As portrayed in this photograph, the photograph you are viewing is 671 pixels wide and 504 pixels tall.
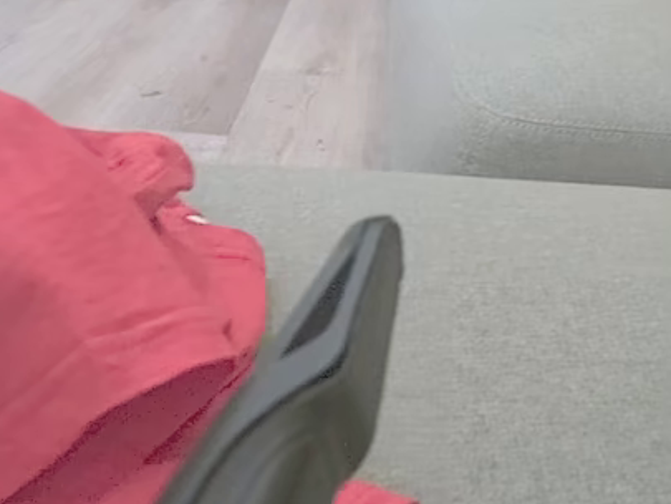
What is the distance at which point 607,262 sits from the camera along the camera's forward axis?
1.272ft

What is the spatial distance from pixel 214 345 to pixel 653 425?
0.162 meters

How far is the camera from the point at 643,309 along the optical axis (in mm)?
353

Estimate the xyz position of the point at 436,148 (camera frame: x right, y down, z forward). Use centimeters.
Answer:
(8.8, -9.1, 71.8)

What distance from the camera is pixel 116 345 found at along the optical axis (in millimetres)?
225

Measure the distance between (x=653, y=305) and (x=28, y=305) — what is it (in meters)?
0.253

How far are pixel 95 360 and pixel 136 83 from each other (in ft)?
4.409

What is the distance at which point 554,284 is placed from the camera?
370 millimetres

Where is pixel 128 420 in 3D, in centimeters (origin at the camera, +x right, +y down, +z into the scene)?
(-5.6, 4.7, 25.6)

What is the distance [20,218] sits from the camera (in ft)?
0.778

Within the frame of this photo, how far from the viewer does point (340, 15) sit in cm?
193.3

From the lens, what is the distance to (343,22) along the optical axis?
189.0 centimetres

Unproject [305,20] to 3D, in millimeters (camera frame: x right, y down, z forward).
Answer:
(-66, -521, 1866)

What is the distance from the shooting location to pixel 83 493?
239 mm

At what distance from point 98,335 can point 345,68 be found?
4.774 ft

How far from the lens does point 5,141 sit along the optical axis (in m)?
0.254

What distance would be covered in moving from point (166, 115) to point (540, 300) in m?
1.123
